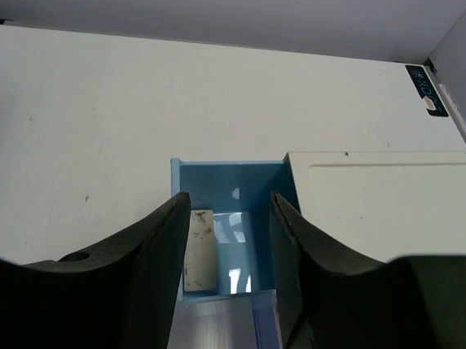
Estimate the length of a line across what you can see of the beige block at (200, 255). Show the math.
Physical size ≈ 5.3 cm
Opposite edges: (200, 210), (200, 290)
Size in pixels = 290 - 210 = 80 px
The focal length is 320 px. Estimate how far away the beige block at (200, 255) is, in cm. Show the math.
Distance from the camera = focal length · physical size / size in pixels = 320 · 5.3 / 80 = 21.2 cm
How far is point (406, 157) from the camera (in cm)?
19.8
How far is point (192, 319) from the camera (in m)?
0.272
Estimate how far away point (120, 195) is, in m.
0.320
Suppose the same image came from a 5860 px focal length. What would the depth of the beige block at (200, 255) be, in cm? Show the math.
Distance from the camera = focal length · physical size / size in pixels = 5860 · 5.3 / 80 = 388.2 cm
